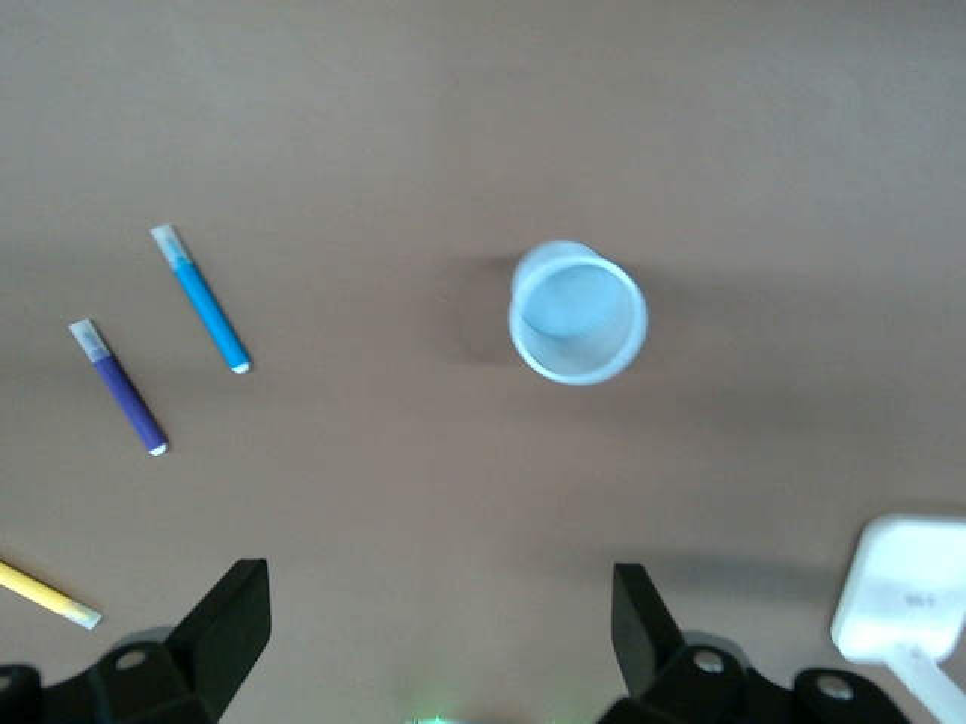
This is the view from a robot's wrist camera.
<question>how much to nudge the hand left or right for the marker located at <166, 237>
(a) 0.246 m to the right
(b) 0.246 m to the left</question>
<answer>b</answer>
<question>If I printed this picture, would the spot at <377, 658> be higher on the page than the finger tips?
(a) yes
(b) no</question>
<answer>b</answer>
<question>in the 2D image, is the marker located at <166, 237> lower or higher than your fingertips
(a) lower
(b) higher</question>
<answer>b</answer>
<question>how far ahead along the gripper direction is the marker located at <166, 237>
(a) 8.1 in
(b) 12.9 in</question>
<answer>b</answer>
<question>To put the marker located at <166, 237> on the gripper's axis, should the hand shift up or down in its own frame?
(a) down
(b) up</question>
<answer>b</answer>
